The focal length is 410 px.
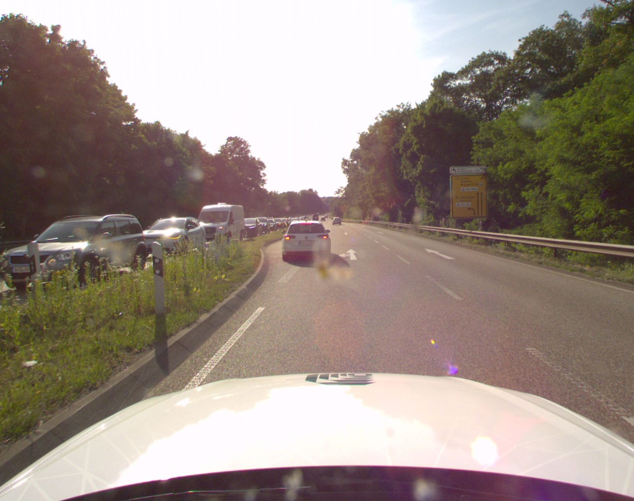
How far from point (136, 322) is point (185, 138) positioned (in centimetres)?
6041

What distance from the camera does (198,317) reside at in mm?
5835

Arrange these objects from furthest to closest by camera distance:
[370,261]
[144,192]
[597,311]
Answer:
[144,192] > [370,261] > [597,311]

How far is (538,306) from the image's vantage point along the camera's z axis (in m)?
6.80

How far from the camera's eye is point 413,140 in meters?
44.0

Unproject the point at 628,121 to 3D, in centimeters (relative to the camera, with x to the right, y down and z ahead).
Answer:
(1007, -410, 1245)

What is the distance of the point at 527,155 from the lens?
2285 centimetres

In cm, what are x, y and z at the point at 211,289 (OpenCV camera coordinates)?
(-195, 70, 778)

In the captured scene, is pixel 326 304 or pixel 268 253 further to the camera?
pixel 268 253

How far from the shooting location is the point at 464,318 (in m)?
6.03

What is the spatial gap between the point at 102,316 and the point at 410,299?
5031 mm

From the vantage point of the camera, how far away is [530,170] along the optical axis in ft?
81.2

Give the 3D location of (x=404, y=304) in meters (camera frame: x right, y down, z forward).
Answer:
(1.55, 0.92, 7.17)

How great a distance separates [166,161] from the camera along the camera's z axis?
51.9 m

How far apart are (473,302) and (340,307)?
7.70 ft

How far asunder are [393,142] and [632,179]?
46690 millimetres

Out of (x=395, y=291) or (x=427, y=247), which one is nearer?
(x=395, y=291)

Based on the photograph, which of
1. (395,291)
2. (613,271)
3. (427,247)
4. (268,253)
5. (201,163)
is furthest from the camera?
(201,163)

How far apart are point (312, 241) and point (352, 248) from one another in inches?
259

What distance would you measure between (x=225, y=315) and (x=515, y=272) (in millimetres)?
7746

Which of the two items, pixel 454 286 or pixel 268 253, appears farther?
pixel 268 253

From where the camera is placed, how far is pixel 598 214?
47.8 ft

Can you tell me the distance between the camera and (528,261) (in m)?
13.3
